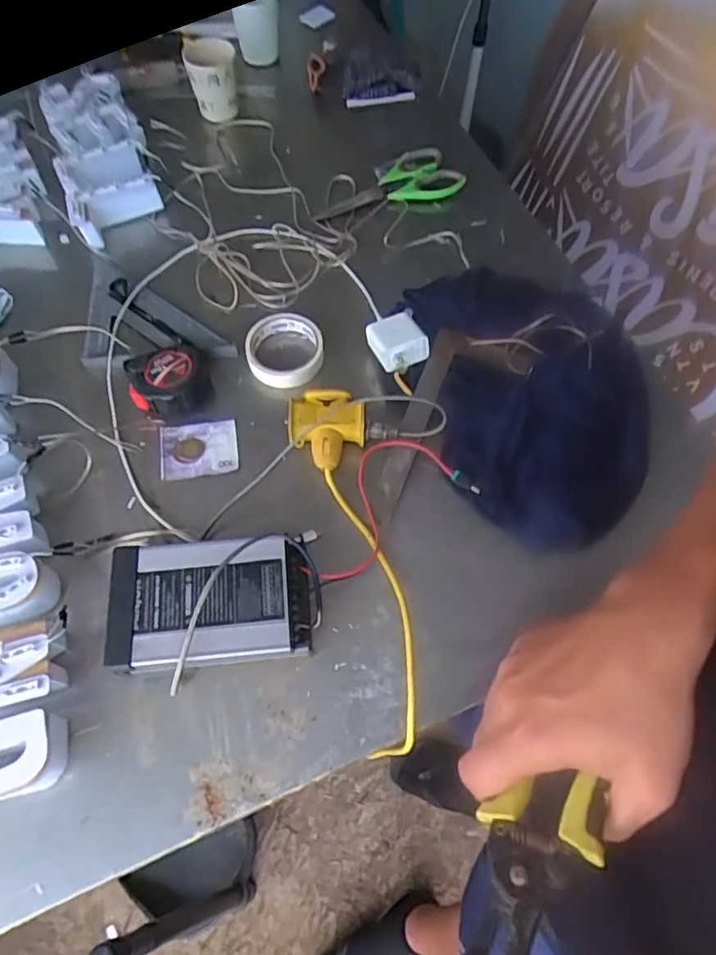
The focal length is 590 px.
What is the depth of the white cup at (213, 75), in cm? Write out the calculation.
Edges: (209, 37), (212, 123)
True size ~ 13.5 cm
Apparent size = sqrt((212 - 209)**2 + (123 - 37)**2) = 86 px
Distance = focal length * true size / apparent size = 590 * 13.5 / 86 = 92.6 cm
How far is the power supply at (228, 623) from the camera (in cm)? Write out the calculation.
Edges: (107, 612), (316, 596)
True size ~ 19.5 cm
Apparent size = sqrt((316 - 107)**2 + (612 - 596)**2) = 210 px
Distance = focal length * true size / apparent size = 590 * 19.5 / 210 = 54.8 cm
